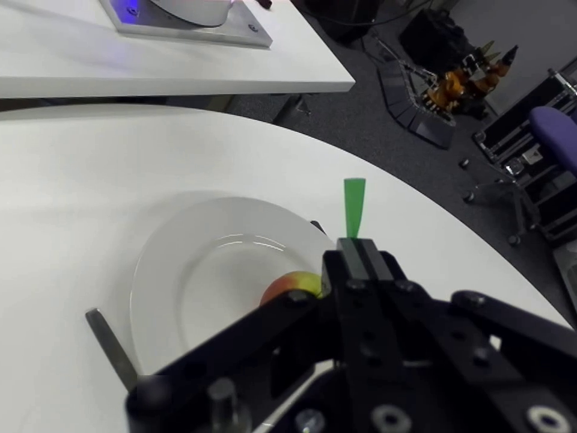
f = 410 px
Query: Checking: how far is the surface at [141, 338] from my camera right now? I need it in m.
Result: 0.294 m
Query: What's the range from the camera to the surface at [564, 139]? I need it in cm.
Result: 224.8 cm
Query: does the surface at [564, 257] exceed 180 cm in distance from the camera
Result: yes
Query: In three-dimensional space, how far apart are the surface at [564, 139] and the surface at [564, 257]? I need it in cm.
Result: 71.6 cm
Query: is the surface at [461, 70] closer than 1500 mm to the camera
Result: no
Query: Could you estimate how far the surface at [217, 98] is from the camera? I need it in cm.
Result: 59.9 cm
